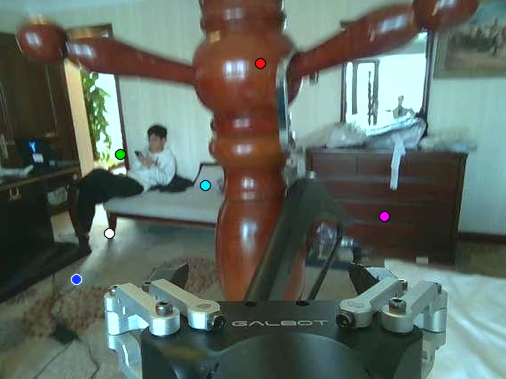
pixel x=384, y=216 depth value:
2.81 m
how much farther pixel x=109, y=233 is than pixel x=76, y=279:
0.79 m
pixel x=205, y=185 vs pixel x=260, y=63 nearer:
Pixel x=260, y=63
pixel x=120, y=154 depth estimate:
4.27 m
